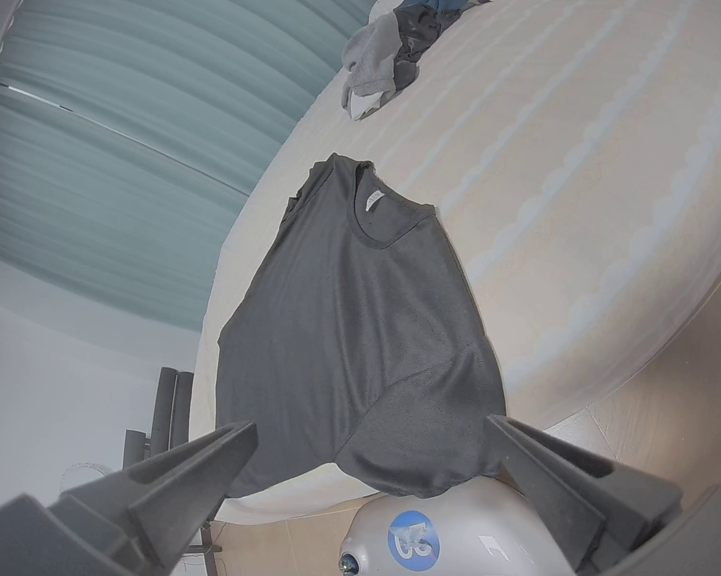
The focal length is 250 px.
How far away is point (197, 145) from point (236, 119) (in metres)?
0.305

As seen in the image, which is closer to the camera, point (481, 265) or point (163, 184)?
point (481, 265)

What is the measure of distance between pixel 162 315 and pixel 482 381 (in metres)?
2.871

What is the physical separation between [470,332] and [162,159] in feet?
6.461

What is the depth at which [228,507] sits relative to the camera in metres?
0.362

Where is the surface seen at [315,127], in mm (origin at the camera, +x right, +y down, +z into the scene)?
(-154, -550, 765)

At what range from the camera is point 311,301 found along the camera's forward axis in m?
0.338

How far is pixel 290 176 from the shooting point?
72.3cm

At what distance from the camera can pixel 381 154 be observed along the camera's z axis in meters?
0.346

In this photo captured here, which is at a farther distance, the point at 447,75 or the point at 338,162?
the point at 338,162

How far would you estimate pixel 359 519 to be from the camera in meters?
0.349

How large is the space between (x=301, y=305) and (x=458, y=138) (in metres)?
0.294

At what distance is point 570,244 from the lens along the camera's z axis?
0.131 meters

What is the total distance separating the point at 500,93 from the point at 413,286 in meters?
0.240

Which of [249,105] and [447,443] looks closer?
[447,443]

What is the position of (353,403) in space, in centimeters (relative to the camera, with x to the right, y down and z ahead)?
(-0.7, 10.6, 21.7)

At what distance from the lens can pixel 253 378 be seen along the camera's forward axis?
402 millimetres

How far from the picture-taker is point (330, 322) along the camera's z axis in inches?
11.36

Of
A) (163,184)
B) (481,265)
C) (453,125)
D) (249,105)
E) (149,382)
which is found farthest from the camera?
(149,382)

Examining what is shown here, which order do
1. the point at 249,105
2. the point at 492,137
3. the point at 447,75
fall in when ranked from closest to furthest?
the point at 492,137 → the point at 447,75 → the point at 249,105

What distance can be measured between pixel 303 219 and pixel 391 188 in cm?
21.6

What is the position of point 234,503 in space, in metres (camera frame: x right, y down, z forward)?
(-0.238, 0.399, 0.340)

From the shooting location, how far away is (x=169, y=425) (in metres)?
1.590
